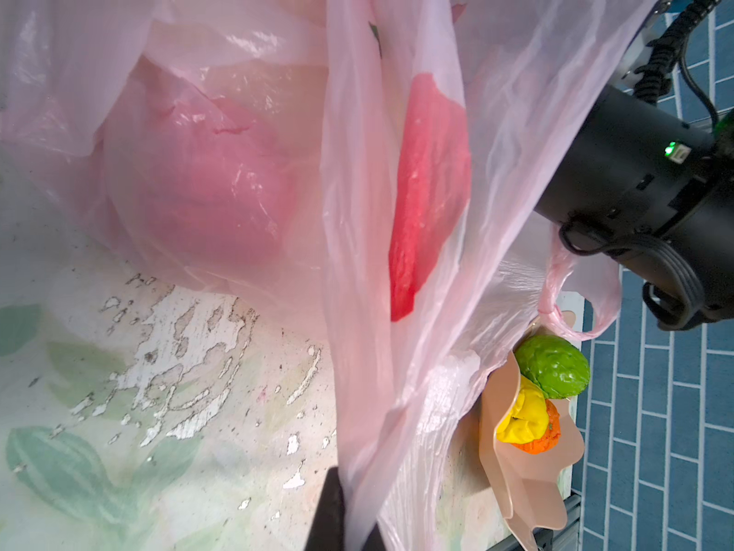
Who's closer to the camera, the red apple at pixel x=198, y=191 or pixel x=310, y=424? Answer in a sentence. In the comparison between the red apple at pixel x=198, y=191 and pixel x=310, y=424, the closer to the camera is the red apple at pixel x=198, y=191.
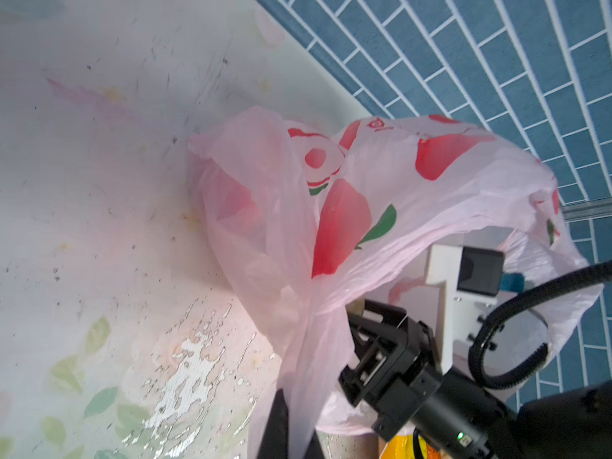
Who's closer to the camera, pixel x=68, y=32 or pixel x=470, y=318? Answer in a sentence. In the comparison between pixel x=68, y=32 and pixel x=470, y=318, the closer to the camera is pixel x=470, y=318.
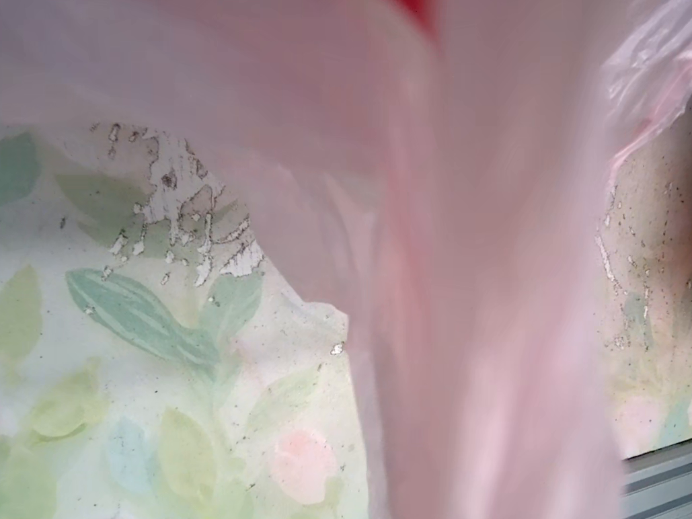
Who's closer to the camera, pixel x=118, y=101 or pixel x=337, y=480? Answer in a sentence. In the comparison between pixel x=118, y=101 and pixel x=337, y=480, the closer to the camera is pixel x=118, y=101.
